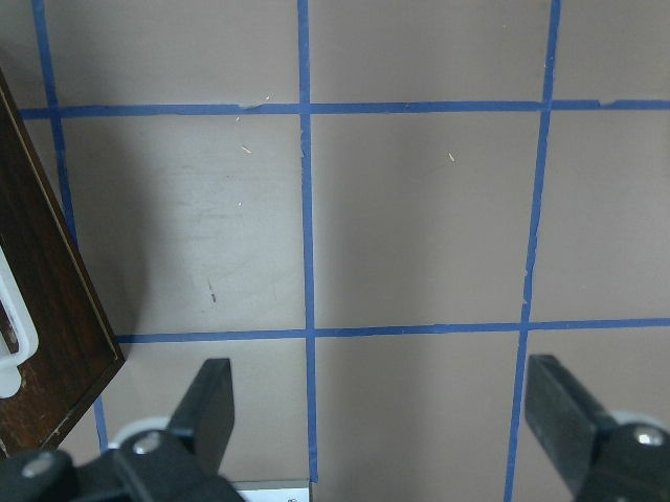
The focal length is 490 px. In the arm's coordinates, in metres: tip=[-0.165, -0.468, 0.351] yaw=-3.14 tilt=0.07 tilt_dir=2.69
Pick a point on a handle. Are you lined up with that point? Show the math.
Handle: at (15, 307)
Spot straight below the gripper: (340, 206)
Error right in the picture ≈ -0.231 m
Error up in the picture ≈ -0.039 m
Picture right, in the arm's axes = (cos(yaw), sin(yaw)) = (cos(-3.14), sin(-3.14)) = (-1.000, -0.002)
Picture up, in the arm's axes = (-sin(yaw), cos(yaw)) = (0.002, -1.000)
Move = error right × picture right + error up × picture up = -0.231 × (-1.000, -0.002) + (-0.039) × (0.002, -1.000) = (0.231, 0.039) m
New position = tip + move = (-0.165, -0.468) + (0.231, 0.039) = (0.066, -0.429) m
Length of the move = √(0.231² + 0.039²) = 0.234 m
Lined up (within 0.02 m)? 0.234 ≥ 0.02, so no
